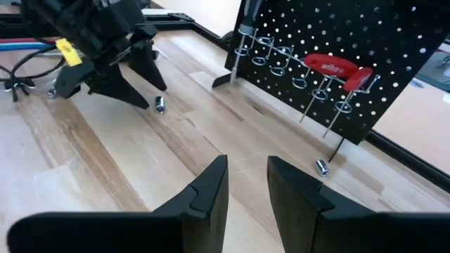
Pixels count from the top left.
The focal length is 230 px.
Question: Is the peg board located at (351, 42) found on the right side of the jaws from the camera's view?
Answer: Yes.

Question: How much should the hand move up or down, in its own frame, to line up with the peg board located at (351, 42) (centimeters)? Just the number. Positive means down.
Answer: -5.5

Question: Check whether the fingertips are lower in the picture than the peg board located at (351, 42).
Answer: Yes.

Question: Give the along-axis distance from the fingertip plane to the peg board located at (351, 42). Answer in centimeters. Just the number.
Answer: 26.6

